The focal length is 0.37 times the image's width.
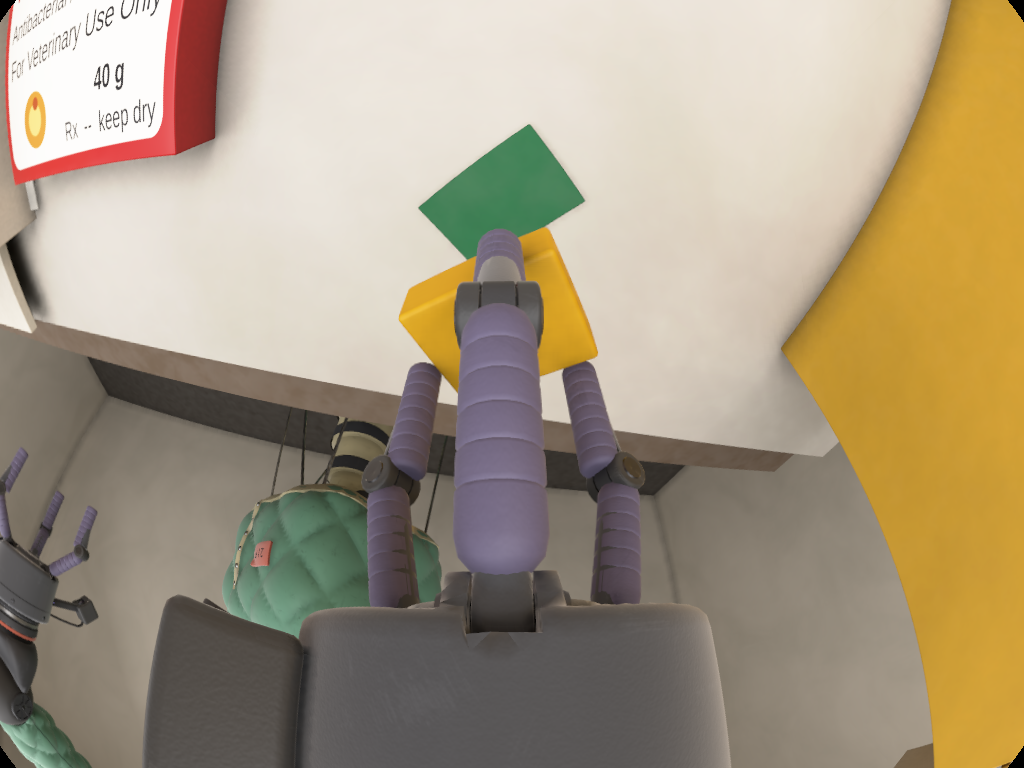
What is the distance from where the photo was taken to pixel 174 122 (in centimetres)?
13.2

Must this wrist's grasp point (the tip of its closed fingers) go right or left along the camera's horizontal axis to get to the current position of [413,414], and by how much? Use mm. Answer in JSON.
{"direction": "left", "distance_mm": 30}

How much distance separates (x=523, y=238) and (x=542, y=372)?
0.05 meters

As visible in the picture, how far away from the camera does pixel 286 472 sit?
1.63m

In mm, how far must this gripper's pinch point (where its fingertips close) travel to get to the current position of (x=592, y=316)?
211

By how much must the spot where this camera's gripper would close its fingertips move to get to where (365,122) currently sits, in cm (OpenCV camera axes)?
(-9.5, -16.7, 6.8)

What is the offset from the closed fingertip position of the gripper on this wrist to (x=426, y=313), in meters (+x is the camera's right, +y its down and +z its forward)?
(-0.026, -0.014, -0.005)

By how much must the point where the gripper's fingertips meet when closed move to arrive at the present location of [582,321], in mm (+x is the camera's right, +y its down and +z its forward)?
(29, -12, -1)

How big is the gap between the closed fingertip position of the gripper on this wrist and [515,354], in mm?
73

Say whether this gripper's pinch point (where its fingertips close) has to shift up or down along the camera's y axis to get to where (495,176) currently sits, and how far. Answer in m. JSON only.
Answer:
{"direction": "up", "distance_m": 0.133}

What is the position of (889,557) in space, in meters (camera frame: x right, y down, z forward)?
(1.214, 0.558, 0.682)

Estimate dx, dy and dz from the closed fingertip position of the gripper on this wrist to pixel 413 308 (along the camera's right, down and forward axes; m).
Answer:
(-0.031, -0.016, -0.005)

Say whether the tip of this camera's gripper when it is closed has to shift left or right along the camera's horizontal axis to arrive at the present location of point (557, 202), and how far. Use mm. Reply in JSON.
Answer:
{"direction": "right", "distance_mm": 36}

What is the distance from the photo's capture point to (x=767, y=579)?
3.855 feet

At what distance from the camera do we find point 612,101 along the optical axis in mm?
196

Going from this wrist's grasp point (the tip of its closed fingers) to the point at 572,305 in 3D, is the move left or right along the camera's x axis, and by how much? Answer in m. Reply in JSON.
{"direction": "right", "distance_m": 0.024}

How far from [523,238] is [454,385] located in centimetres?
6.4

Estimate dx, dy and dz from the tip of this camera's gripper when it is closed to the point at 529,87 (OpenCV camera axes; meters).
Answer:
(0.015, -0.180, 0.058)

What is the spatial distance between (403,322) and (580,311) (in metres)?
0.06

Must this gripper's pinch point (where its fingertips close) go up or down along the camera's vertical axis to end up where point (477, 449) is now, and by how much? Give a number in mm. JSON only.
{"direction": "down", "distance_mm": 19}
